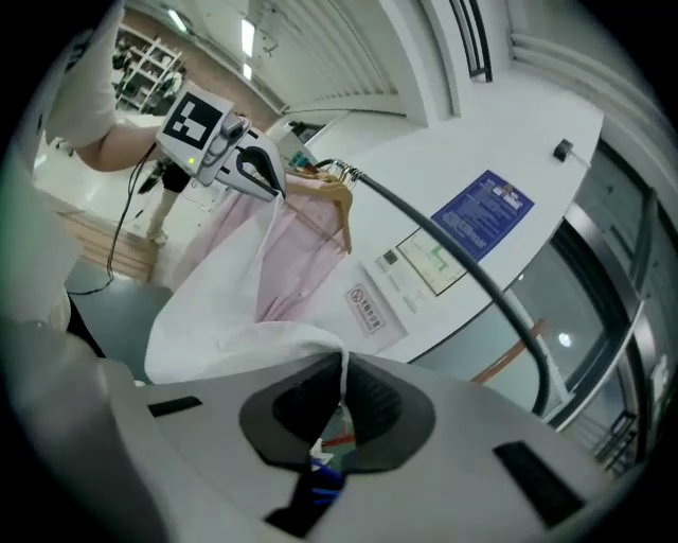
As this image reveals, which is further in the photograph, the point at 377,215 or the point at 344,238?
the point at 377,215

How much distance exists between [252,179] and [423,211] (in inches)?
29.99

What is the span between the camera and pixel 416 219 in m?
0.316

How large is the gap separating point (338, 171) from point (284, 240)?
12.87 inches

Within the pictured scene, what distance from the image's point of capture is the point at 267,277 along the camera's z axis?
0.566m

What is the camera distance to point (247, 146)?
0.164m

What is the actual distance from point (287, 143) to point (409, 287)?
1.369 metres

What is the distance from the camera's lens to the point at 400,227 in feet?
2.479

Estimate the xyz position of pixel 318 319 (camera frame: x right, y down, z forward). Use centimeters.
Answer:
(-14.9, 26.2, 89.6)

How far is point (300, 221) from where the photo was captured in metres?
0.479

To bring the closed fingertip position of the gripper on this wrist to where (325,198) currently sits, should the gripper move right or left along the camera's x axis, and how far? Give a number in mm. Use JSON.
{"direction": "left", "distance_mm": 50}

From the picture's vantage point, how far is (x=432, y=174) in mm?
746

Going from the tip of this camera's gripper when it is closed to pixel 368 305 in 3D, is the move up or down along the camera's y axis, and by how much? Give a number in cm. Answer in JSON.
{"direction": "down", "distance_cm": 10.3}

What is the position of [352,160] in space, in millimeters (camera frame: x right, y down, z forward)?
(66, -926, 1141)

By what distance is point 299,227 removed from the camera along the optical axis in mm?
494

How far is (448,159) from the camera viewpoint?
0.715 meters

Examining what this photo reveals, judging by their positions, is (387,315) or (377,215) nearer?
(387,315)

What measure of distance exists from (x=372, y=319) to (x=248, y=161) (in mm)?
730

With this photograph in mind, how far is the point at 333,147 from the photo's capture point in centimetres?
138.0

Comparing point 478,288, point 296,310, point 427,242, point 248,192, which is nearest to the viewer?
point 248,192

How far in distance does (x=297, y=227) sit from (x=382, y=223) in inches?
19.74

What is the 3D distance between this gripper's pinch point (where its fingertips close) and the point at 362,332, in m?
0.685

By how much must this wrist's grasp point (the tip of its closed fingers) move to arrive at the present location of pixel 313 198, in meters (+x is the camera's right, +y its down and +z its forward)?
(-0.086, -0.279, 0.340)

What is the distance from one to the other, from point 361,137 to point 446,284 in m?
1.466

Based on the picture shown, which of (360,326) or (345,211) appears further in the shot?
(360,326)

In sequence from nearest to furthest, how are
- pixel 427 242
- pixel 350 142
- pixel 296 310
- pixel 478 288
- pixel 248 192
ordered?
pixel 248 192 < pixel 478 288 < pixel 427 242 < pixel 296 310 < pixel 350 142

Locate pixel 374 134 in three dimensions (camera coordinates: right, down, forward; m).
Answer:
(0.267, -1.237, 1.130)
